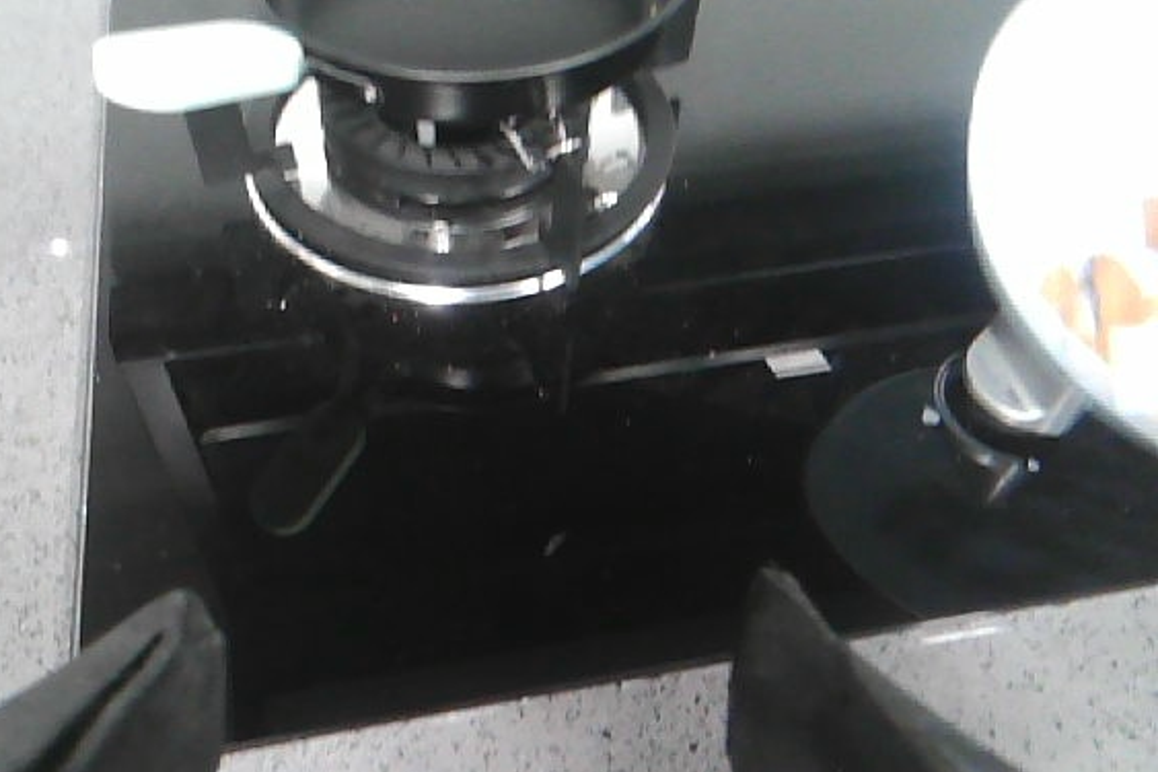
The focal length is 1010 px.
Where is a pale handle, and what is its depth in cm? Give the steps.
Position in the image: (194, 66)
Edge pixels: (93, 80), (304, 54)
Size in pixels = sqrt((304 - 93)**2 + (80 - 54)**2) = 213 px
True size ~ 6.7 cm
Depth = focal length * true size / size in pixels = 1010 * 6.7 / 213 = 31.8 cm
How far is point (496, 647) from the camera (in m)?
0.301
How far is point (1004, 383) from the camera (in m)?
0.333
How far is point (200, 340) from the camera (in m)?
0.372
